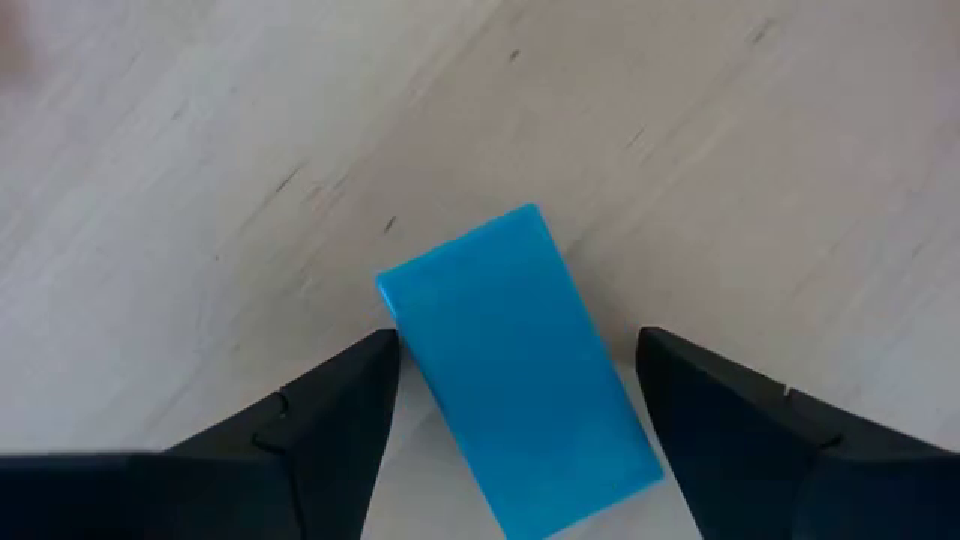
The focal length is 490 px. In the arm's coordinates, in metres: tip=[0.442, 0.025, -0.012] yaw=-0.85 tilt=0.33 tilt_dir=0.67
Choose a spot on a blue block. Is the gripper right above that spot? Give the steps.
Blue block: pixel (495, 324)
Spot straight below the gripper: (525, 349)
Offset right in the picture ≈ -0.008 m
Offset up in the picture ≈ 0.009 m
Picture right, in the arm's axes = (cos(yaw), sin(yaw)) = (cos(-0.85), sin(-0.85)) = (0.660, -0.751)
Picture up, in the arm's axes = (-sin(yaw), cos(yaw)) = (0.751, 0.660)
Move = offset right · picture right + offset up · picture up = -0.008 · (0.660, -0.751) + 0.009 · (0.751, 0.660) = (0.001, 0.012) m
Goal = tip + move = (0.442, 0.025) + (0.001, 0.012) = (0.443, 0.037) m
Length of the move = √(0.001² + 0.012²) = 0.012 m
Lined up (within 0.02 m)? 0.012 < 0.02, so yes
